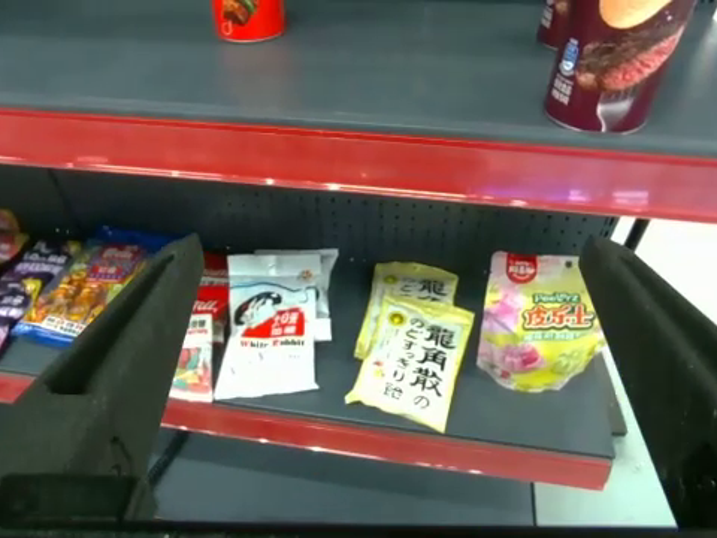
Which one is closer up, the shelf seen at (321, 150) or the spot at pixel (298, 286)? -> Comparing the shelf seen at (321, 150) with the spot at pixel (298, 286), the nearer to the camera is the shelf seen at (321, 150).
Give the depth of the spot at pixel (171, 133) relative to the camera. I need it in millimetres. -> The estimated depth of the spot at pixel (171, 133) from the camera is 328 mm.
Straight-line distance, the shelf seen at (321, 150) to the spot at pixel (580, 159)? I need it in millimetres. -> A straight line from the shelf seen at (321, 150) to the spot at pixel (580, 159) would be 159 mm long.
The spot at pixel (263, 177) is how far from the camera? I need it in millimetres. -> From the look of it, the spot at pixel (263, 177) is 332 mm from the camera.
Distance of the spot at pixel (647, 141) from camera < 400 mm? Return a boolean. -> true
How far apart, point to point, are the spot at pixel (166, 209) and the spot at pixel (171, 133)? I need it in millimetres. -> The distance separating the spot at pixel (166, 209) and the spot at pixel (171, 133) is roughly 528 mm.
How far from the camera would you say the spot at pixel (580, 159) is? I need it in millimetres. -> The camera depth at the spot at pixel (580, 159) is 302 mm.
